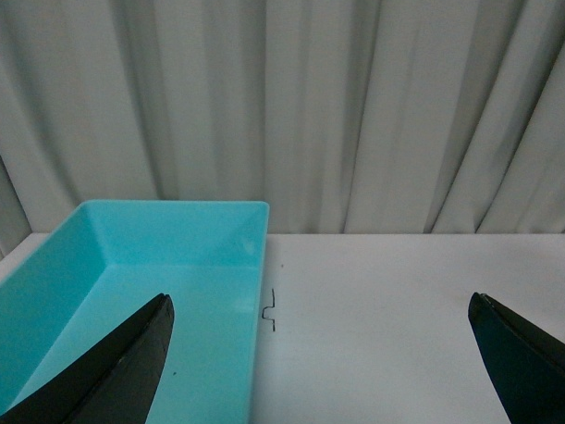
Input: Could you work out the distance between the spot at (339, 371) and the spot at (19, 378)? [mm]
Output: approximately 318 mm
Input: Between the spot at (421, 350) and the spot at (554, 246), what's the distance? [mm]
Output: approximately 344 mm
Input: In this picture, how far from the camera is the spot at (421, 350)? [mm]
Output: approximately 410 mm
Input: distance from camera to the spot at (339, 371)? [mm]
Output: approximately 385 mm
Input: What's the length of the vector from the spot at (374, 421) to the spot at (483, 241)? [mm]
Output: approximately 382 mm
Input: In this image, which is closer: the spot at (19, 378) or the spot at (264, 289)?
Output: the spot at (19, 378)
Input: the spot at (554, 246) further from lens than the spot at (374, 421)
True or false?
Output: true
